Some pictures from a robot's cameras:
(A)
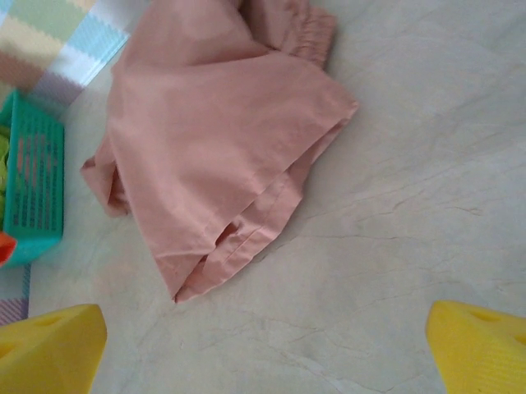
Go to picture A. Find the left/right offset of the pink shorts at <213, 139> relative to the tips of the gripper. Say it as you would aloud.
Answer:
four centimetres left
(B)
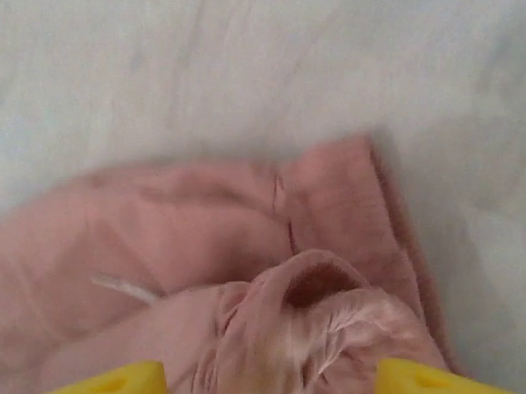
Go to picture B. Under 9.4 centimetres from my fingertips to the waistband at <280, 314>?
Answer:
yes
